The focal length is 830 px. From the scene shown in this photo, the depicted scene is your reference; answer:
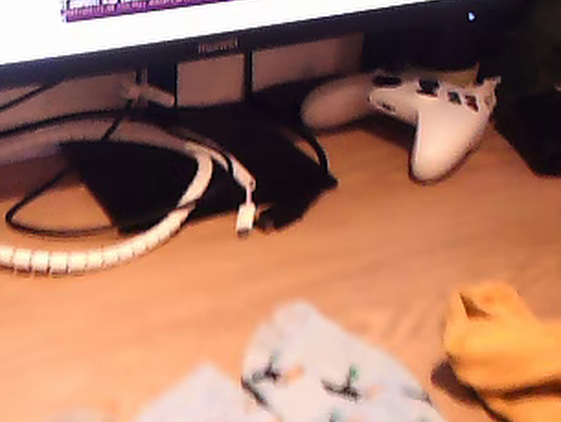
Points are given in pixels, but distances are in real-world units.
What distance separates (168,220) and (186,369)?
149 millimetres

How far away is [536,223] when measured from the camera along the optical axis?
2.067 feet

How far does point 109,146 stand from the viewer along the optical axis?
0.684m

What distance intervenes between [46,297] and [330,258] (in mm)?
193

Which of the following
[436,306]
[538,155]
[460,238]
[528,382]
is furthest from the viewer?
[538,155]

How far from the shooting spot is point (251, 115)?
75.8 centimetres

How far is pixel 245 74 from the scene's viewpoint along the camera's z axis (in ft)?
2.576

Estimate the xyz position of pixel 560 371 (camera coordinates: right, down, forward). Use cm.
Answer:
(13.8, 8.0, 43.0)

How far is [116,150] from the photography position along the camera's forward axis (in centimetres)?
67.8

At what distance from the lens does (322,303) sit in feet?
1.731

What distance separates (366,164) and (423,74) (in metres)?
0.115

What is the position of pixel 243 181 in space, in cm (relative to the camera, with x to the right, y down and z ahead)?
(-2.8, -2.2, 63.7)

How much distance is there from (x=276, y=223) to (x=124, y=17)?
0.177m

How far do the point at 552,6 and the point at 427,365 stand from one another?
43.0 cm

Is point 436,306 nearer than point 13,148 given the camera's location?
Yes

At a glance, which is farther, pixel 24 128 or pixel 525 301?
pixel 24 128

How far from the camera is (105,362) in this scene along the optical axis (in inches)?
18.26

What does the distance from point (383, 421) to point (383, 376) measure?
52 millimetres

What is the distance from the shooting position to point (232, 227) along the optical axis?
0.604m

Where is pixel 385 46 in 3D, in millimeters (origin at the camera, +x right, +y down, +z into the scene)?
(95, -150, 801)

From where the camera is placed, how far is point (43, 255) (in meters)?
0.531

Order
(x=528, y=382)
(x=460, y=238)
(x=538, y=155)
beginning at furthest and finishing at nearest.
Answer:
(x=538, y=155) > (x=460, y=238) > (x=528, y=382)
